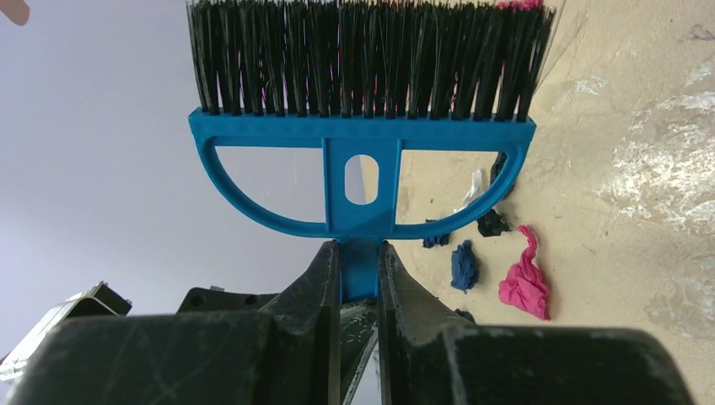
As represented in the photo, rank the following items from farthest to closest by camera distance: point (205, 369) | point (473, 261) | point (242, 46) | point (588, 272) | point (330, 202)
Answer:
point (473, 261) → point (588, 272) → point (330, 202) → point (242, 46) → point (205, 369)

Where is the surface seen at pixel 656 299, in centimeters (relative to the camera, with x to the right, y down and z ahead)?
(19.0, 5.9, 23.5)

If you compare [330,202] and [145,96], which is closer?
[330,202]

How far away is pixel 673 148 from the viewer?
0.707 feet

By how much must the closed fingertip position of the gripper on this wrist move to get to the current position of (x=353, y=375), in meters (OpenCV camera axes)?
(-0.003, 0.055, 0.028)

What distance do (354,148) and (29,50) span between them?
2.553ft

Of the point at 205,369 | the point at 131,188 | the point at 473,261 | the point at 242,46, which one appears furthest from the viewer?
the point at 131,188

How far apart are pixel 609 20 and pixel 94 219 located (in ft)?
2.434

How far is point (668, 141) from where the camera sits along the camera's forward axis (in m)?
0.218

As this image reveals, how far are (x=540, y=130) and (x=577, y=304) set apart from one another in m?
0.145

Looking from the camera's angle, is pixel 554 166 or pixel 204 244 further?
pixel 204 244

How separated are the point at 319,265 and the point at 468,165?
31.8 centimetres

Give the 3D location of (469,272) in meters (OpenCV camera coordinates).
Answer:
(0.113, 0.070, 0.395)

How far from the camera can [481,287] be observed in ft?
1.331

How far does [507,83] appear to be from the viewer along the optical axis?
10.0 centimetres

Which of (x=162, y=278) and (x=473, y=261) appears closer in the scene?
(x=473, y=261)

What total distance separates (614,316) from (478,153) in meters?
0.193

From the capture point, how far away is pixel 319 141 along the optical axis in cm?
11.3

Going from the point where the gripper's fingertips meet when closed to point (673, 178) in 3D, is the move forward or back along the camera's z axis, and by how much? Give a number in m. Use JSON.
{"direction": "forward", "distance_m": 0.069}

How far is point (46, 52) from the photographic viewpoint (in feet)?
2.010

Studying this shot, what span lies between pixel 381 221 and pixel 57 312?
0.585 feet

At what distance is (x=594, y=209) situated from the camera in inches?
10.54

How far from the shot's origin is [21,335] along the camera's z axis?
1.883ft

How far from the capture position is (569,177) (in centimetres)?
28.4

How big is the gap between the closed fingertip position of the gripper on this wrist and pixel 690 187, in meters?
0.204

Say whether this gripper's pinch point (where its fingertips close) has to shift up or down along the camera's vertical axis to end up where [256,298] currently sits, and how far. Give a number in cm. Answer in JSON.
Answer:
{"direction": "down", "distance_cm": 2.4}

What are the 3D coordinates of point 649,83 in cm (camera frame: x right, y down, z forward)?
(17.6, -7.7, 22.3)
